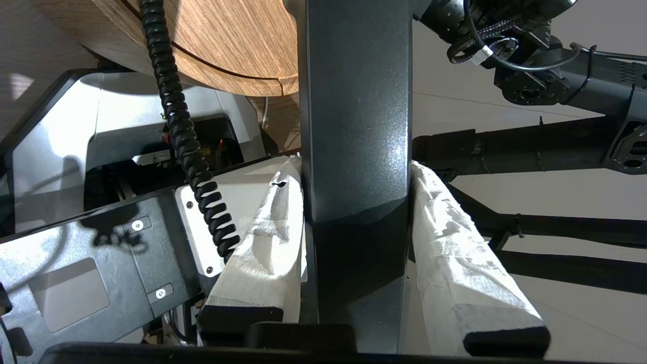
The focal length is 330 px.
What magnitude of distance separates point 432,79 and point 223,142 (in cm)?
53.2

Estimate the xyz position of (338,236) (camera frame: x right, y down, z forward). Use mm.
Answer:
(4, 19, 122)

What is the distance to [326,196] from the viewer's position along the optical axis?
11.7 cm

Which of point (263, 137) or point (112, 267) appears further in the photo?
point (263, 137)

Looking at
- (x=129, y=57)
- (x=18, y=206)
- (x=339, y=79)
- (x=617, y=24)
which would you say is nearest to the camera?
(x=339, y=79)

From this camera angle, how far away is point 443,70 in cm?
81.0

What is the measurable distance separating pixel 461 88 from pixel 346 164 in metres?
0.752

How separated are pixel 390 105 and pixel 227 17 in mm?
215

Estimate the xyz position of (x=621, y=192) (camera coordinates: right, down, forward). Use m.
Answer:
(0.605, 0.018, 0.676)

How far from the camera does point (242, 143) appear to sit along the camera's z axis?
67.6 cm

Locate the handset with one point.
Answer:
[177, 111]

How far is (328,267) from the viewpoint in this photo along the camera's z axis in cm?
12.5

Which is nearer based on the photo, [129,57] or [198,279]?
[129,57]

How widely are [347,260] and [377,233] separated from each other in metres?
0.015

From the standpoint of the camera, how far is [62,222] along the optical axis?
1.075ft

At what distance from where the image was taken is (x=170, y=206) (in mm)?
381

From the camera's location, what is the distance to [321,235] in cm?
12.0

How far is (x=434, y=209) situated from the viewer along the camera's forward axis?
108mm
